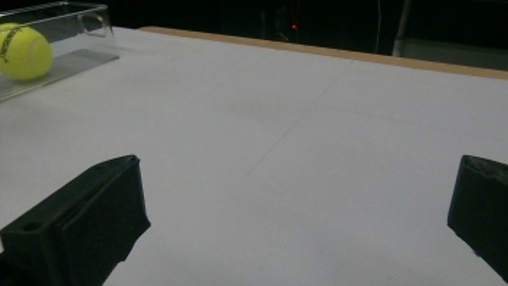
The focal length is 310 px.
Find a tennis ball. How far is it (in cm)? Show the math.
Location: (17, 46)
Edge pixels: (6, 75), (30, 28)
Size in the image = √((30 − 6)² + (75 − 28)²) = 53 px
Real size ≈ 6.4 cm
Distance from the camera = focal length × real size / size in the image = 310 × 6.4 / 53 = 37.4 cm
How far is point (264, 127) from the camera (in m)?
0.29
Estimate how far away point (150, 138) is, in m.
0.28
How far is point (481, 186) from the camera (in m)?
0.07
